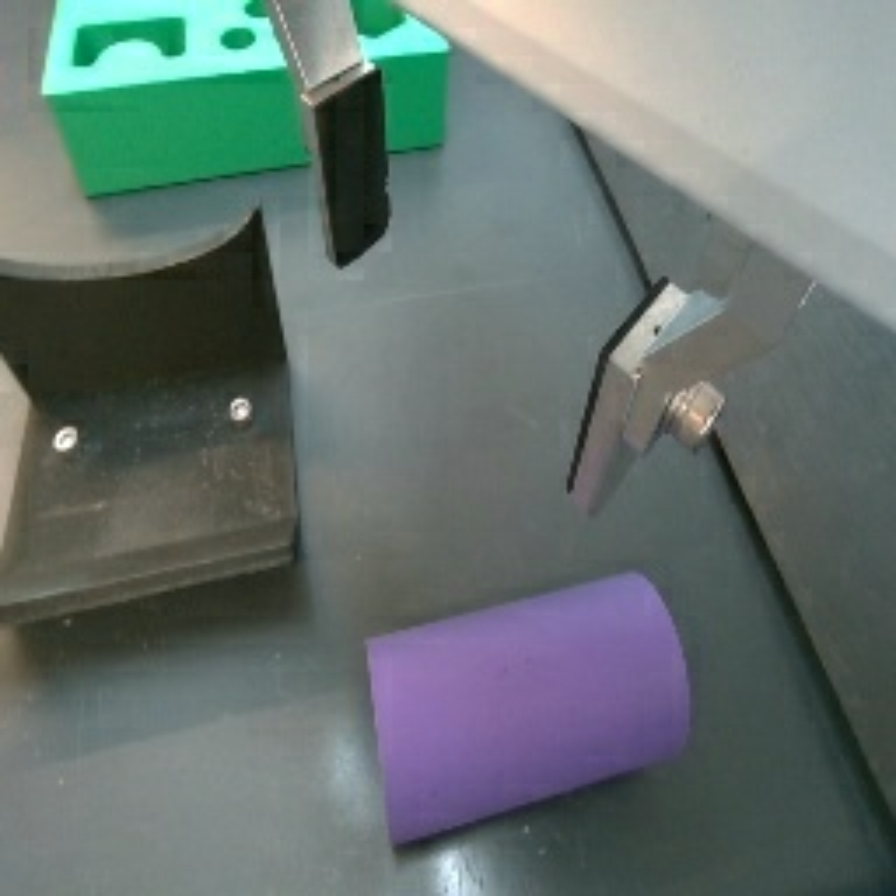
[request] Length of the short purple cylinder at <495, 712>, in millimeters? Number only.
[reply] 98
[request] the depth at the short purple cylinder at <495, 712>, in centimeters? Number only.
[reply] 16.4
